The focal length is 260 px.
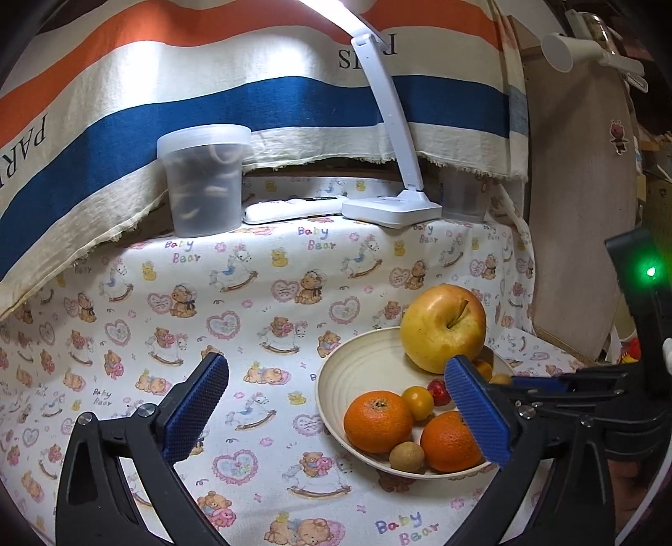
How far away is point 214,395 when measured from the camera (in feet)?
0.302

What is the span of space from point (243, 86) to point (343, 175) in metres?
0.194

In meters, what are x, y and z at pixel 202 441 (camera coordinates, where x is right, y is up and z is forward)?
(-0.111, -0.136, 0.166)

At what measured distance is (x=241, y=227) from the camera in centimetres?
26.4

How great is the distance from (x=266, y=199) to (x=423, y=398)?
304mm

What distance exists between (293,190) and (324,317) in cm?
18.4

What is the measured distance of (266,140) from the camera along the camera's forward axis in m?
0.260

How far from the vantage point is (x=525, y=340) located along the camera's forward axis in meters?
0.328

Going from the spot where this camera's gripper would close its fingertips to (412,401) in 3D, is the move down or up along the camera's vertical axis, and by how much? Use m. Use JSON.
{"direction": "down", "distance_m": 0.064}

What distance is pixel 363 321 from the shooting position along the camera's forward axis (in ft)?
0.987

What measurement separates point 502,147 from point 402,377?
0.302 m

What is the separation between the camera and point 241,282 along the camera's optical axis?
0.240 meters

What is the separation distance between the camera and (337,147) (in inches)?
13.33

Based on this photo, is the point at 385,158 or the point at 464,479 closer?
the point at 464,479

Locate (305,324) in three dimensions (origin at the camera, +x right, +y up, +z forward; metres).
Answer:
(-0.032, -0.048, 0.277)

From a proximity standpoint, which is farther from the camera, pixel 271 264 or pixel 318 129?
pixel 318 129

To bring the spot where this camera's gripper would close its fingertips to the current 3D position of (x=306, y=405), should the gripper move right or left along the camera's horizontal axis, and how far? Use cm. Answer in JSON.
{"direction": "left", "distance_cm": 2.6}

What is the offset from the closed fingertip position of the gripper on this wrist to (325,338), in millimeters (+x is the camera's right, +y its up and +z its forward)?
(-10, -31, 159)

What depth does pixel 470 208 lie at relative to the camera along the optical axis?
1.092 feet

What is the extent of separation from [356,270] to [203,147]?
0.200m

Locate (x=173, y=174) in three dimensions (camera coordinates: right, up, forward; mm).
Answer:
(-159, 104, 202)

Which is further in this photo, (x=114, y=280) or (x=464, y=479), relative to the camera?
(x=114, y=280)

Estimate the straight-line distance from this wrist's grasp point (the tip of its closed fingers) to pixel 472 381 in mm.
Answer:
71

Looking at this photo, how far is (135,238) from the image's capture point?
218mm

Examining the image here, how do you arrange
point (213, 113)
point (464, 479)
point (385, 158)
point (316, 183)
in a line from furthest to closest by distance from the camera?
point (316, 183) > point (385, 158) > point (213, 113) > point (464, 479)

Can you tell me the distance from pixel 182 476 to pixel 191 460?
0.017 m

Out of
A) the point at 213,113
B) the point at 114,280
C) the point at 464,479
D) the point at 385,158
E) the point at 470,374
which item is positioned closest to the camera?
the point at 470,374
